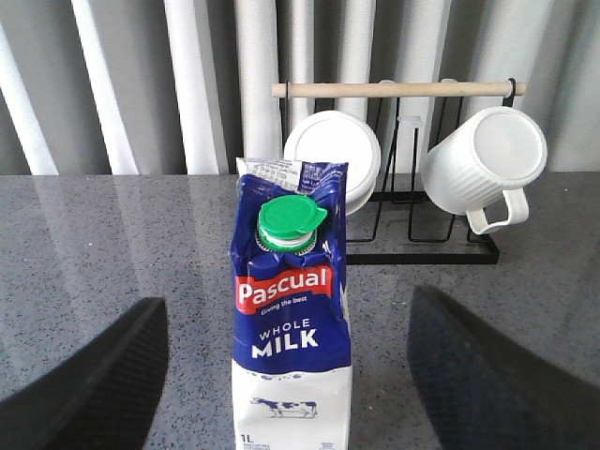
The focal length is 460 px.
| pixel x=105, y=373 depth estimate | 7.6 centimeters |
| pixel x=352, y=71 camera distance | 54.6 centimeters |
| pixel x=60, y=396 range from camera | 6.9 centimeters |
